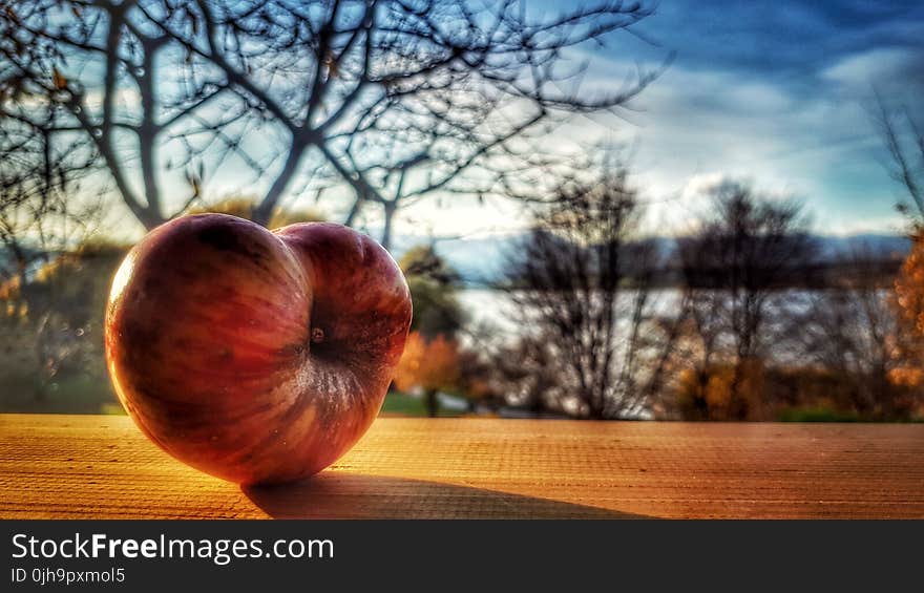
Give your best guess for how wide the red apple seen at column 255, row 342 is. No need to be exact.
3 inches.
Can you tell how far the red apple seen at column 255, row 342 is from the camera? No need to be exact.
11 inches.
